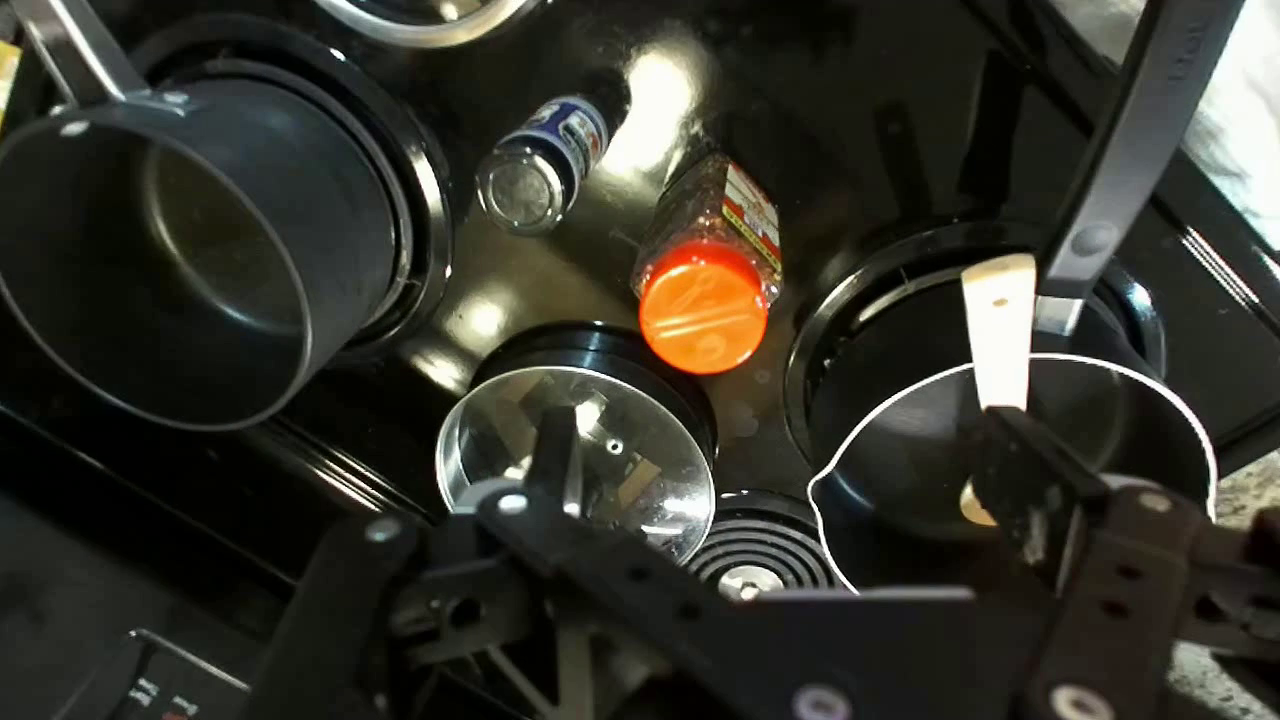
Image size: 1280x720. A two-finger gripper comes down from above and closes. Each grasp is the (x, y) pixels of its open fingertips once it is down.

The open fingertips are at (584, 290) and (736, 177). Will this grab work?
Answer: No

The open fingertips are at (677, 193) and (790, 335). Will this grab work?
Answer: Yes

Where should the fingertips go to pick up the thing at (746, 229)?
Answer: [[623, 237], [783, 332]]

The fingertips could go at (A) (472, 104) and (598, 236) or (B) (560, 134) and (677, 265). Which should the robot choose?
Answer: A

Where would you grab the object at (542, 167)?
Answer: [[485, 126], [587, 216]]

